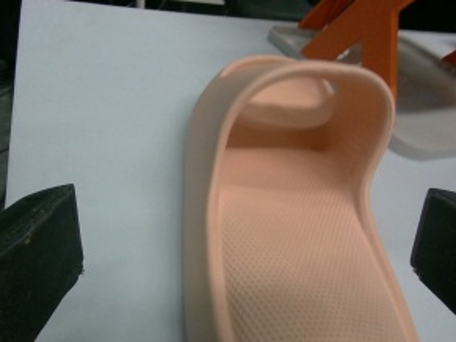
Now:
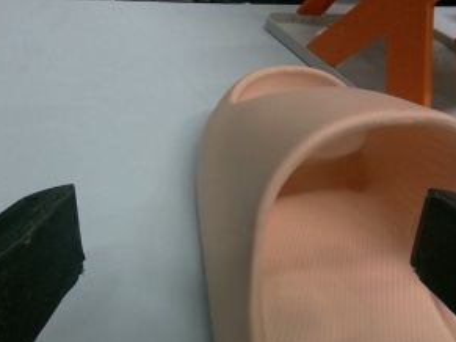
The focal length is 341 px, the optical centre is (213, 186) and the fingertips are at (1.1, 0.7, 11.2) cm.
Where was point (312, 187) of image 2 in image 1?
[280, 145]
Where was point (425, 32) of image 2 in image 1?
[392, 34]
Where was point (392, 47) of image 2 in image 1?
[367, 49]
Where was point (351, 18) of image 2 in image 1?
[336, 25]
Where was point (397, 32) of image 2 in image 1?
[370, 35]
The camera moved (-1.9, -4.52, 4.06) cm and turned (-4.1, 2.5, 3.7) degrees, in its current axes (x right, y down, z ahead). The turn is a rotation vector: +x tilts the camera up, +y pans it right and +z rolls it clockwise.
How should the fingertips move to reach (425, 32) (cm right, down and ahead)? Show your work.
In image 1: (392, 34)
Lens distortion: small
Without the rotation = (392, 34) rotated by (4.1, -2.5, -3.7) degrees = (368, -4)
Disparity in x = 368 − 425 = -57 px
Pixels from centre = 368 − 213 = 155 px
Depth = (focal length × move right − pixels from centre × move ahead) / disparity = (341 × (-1.9) − 155 × 4.06) / (-57) = (-647.9 − 629.3) / (-57) = -1277.2 / (-57) = 22.4 cm
Right of the camera ≈ 14.1 cm
Down from the camera ≈ -10.3 cm
From the fingertips = (right, down, depth) − fingertips = (14.1, -10.3, 22.4) − (1.1, 0.7, 11.2) = (13.0, -11.0, 11.2) cm
Between the fingers? no
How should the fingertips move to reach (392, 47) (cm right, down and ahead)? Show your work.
In image 1: (367, 49)
Lens distortion: small
Without the rotation = (367, 49) rotated by (4.1, -2.5, -3.7) degrees = (344, 13)
Disparity in x = 344 − 392 = -48 px
Pixels from centre = 344 − 213 = 131 px
Depth = (focal length × move right − pixels from centre × move ahead) / disparity = (341 × (-1.9) − 131 × 4.06) / (-48) = (-647.9 − 531.86) / (-48) = -1179.76 / (-48) = 24.6 cm
Right of the camera ≈ 13.1 cm
Down from the camera ≈ -10.1 cm
From the fingertips = (right, down, depth) − fingertips = (13.1, -10.1, 24.6) − (1.1, 0.7, 11.2) = (12.0, -10.8, 13.4) cm
Between the fingers? no
